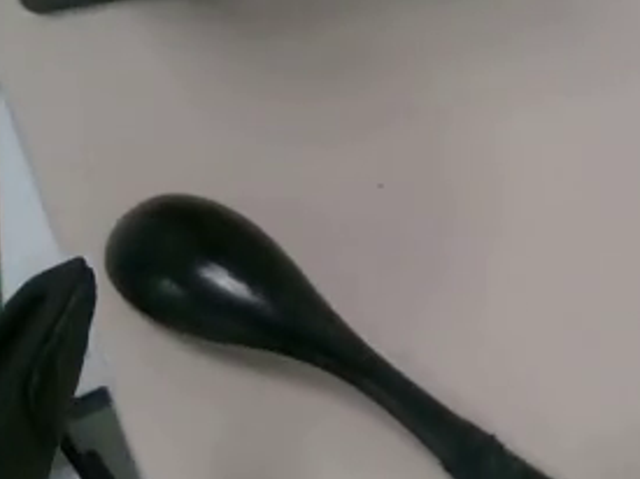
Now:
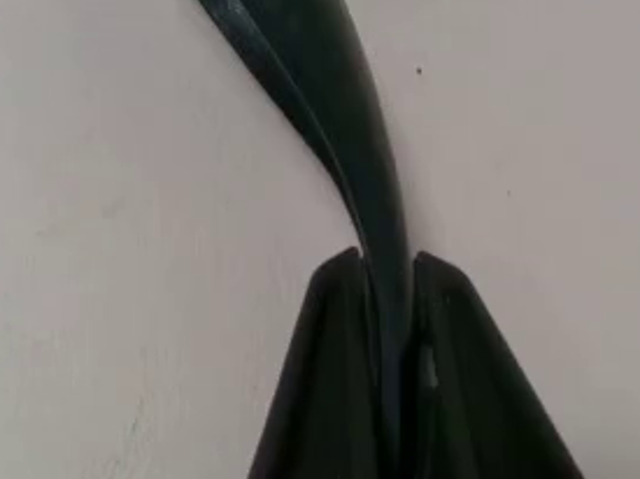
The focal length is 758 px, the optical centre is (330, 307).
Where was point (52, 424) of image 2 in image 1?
[207, 390]
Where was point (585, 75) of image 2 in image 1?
[459, 184]
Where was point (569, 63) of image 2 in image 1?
[450, 178]
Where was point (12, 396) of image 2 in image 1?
[184, 378]
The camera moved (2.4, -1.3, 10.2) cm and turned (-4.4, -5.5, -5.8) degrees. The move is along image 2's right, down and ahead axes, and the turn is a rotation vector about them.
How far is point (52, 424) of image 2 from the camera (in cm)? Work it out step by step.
In image 1: (207, 390)
Lens distortion: small
Corrected for the turn = (207, 390) rotated by (4.4, 5.5, 5.8) degrees = (276, 322)
Disparity in x = 276 - 52 = 224 px
Pixels from centre = 276 - 330 = -54 px
Depth = (focal length * move right - pixels from centre * move ahead) / disparity = (758 * 2.4 - (-54) * 10.2) / 224 = (1819.2 - (-550.8)) / 224 = 2370 / 224 = 10.6 cm
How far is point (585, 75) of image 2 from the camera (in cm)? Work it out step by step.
In image 1: (459, 184)
Lens distortion: small
Corrected for the turn = (459, 184) rotated by (4.4, 5.5, 5.8) degrees = (553, 138)
Disparity in y = 138 - 75 = 63 px
Pixels from centre = 138 - 307 = -169 px
Depth = (focal length * move down - pixels from centre * move ahead) / disparity = (758 * (-1.3) - (-169) * 10.2) / 63 = (-985.4 - (-1723.8)) / 63 = 738.4 / 63 = 11.7 cm
